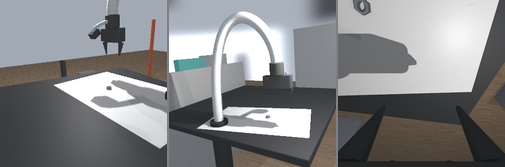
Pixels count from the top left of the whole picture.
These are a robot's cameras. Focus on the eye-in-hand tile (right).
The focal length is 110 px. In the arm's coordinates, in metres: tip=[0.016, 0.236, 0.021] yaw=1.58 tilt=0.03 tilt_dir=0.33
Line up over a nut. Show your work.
Nut: at (359, 9)
Spot straight below the gripper: (420, 65)
Offset right in the image ≈ -0.095 m
Offset up in the image ≈ 0.096 m
Image right, in the arm's axes = (cos(yaw), sin(yaw)) = (cos(1.58), sin(1.58)) = (-0.009, 1.000)
Image up, in the arm's axes = (-sin(yaw), cos(yaw)) = (-1.000, -0.009)
Move = offset right · image right + offset up · image up = -0.095 · (-0.009, 1.000) + 0.096 · (-1.000, -0.009) = (-0.095, -0.096) m
Goal = tip + move = (0.016, 0.236) + (-0.095, -0.096) = (-0.079, 0.140) m
Distance to move = √((-0.095)² + (-0.096)²) = 0.135 m
Already lined up (within 0.02 m)? 0.135 ≥ 0.02, so no
